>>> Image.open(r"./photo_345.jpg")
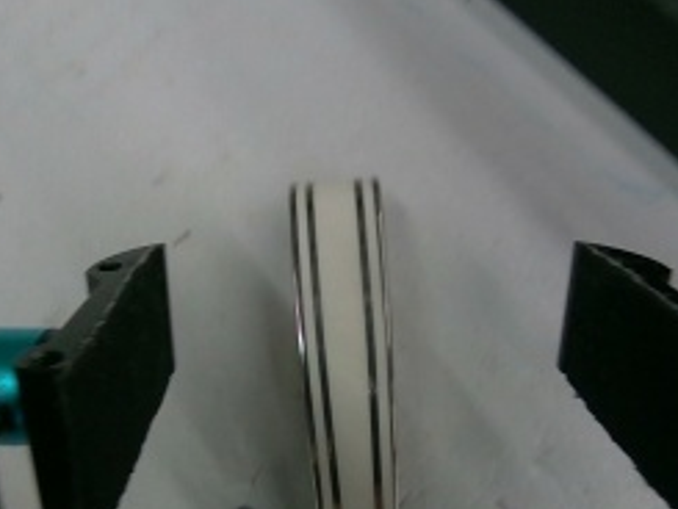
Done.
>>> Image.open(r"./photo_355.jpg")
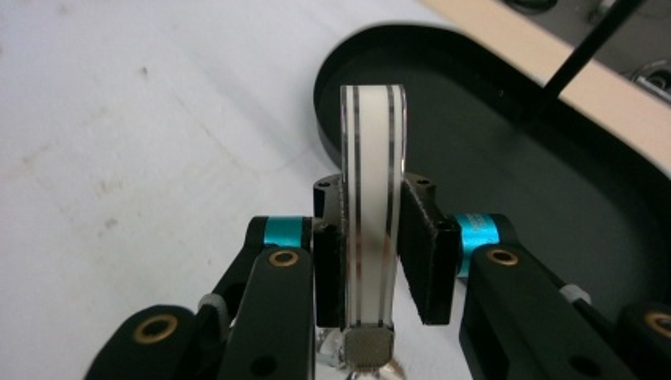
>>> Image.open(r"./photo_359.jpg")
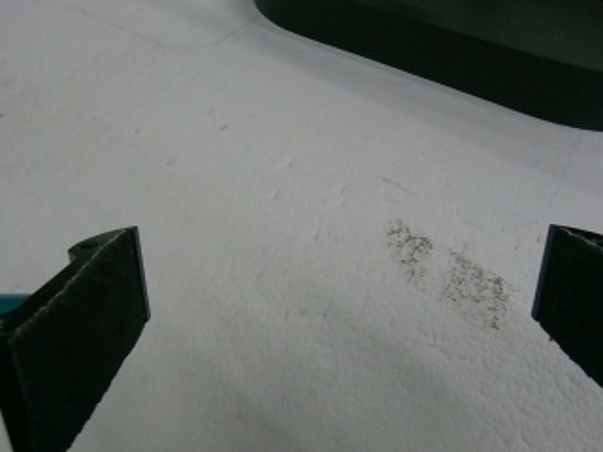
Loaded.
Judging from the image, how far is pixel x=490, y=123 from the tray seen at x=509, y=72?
approx. 25 mm
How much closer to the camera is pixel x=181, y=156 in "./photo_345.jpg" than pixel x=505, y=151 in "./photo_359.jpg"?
55 mm
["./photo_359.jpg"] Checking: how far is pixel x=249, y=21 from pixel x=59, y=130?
approx. 137 mm
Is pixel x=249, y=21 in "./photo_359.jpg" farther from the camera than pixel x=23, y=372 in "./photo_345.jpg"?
yes
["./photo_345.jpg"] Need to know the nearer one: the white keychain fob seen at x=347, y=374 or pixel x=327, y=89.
the white keychain fob seen at x=347, y=374
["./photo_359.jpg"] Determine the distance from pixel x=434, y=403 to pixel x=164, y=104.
approx. 190 mm
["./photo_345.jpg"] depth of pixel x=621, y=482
approx. 118 mm
